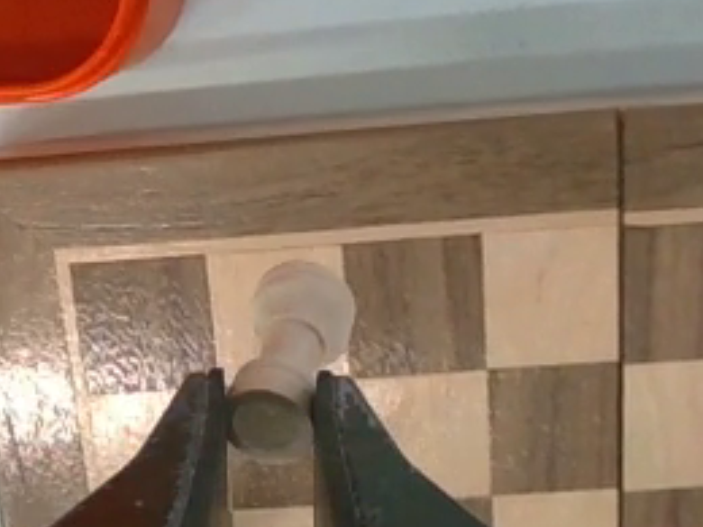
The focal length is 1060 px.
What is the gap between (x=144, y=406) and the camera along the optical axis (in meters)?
0.236

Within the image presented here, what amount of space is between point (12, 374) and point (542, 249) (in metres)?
0.120

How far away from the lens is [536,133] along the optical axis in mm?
221

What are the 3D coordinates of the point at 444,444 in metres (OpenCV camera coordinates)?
(0.021, 0.040, 0.238)

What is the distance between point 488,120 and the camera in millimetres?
221

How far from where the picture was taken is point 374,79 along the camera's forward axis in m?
0.242

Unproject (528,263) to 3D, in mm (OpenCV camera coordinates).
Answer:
(37, 0, 228)

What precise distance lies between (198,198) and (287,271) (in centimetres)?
6.3

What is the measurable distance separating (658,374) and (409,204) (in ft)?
0.219

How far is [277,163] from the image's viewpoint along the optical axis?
0.727ft

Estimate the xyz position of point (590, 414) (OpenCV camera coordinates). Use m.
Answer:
(0.052, 0.033, 0.237)

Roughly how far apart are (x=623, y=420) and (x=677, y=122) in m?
0.066

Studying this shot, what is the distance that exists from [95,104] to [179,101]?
0.019m

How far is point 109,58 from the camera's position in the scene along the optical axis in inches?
7.27

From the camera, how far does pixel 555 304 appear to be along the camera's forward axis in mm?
230

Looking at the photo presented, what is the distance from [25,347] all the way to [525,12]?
13.4 cm

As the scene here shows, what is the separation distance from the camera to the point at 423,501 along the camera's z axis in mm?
97

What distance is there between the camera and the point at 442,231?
0.741 feet
